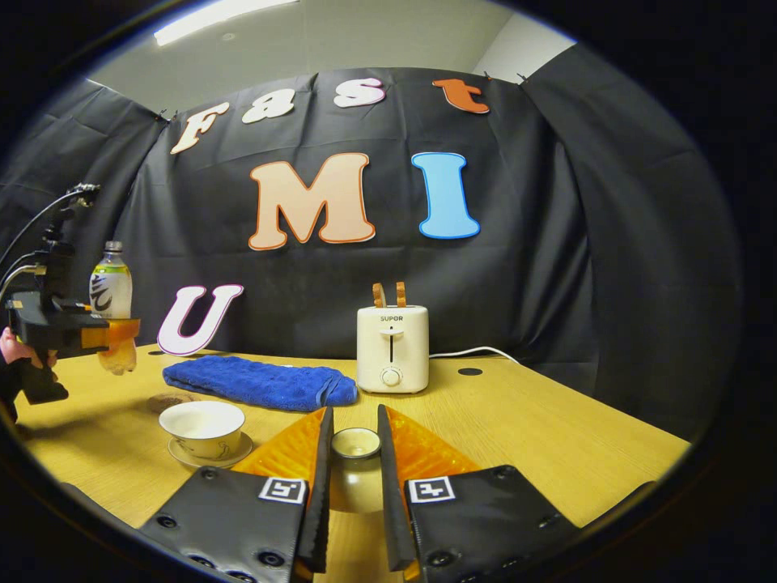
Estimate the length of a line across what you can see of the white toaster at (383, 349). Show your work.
Physical size: about 12.5 cm
Endpoints: (357, 349), (428, 349)
Size in pixels = 428 - 357 = 71 px
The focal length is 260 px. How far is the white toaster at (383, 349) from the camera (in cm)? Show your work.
Depth = focal length * physical size / size in pixels = 260 * 12.5 / 71 = 45.8 cm
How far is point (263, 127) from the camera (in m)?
0.737
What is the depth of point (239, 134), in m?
0.756
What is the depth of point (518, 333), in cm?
62.4
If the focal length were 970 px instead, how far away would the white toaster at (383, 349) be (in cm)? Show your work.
Depth = focal length * physical size / size in pixels = 970 * 12.5 / 71 = 170.8 cm
